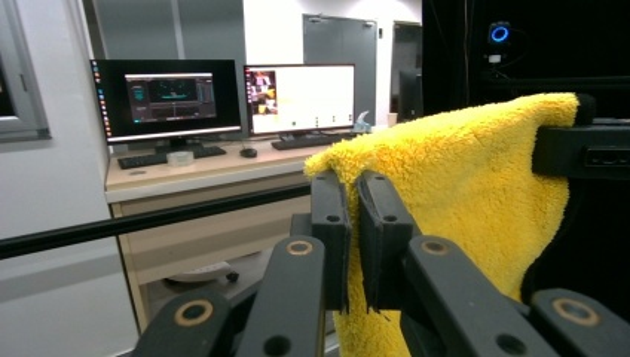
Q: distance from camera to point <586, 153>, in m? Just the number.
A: 0.148
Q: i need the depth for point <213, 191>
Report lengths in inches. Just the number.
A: 49.2
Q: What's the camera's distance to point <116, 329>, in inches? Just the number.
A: 47.7
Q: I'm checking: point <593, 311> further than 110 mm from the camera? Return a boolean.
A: False
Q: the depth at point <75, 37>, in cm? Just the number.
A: 104.4
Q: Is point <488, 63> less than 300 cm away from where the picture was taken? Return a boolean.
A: True
